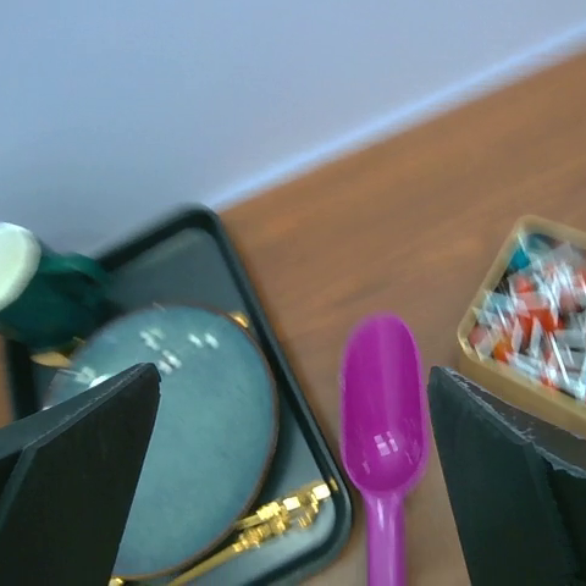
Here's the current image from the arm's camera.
Query: Sideways move to line up with the purple scoop @ 386,436, please.
Options: left 0.057 m | right 0.057 m
Result: right 0.057 m
Query: lateral delta fingertips to the scoop handle @ 382,509
Options: left 0.048 m | right 0.048 m
Result: right 0.048 m
Query: How far forward, along the gripper's axis, is the black tray @ 182,261 from the tips of the jaws?
Options: 0.428 m | 0.259 m
Result: 0.259 m
Query: Determine whether the black tray @ 182,261 is positioned to the right of the gripper in the frame.
Options: Yes | No
Result: No
